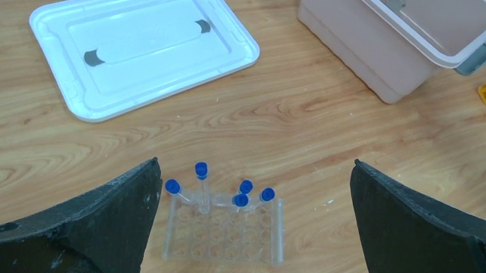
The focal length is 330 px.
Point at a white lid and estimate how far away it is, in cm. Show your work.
Location: (139, 42)
Opposite edges: (52, 71), (227, 5)
Apparent span = sqrt((227 - 52)^2 + (71 - 5)^2) = 187 px
Physical span: about 29.5 cm
Distance from the camera = focal length * physical span / apparent span = 330 * 29.5 / 187 = 52.1 cm
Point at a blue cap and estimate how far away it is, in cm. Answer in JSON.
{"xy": [201, 166], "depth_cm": 34.2}
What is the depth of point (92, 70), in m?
0.461
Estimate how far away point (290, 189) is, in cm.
44.4
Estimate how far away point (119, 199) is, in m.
0.102
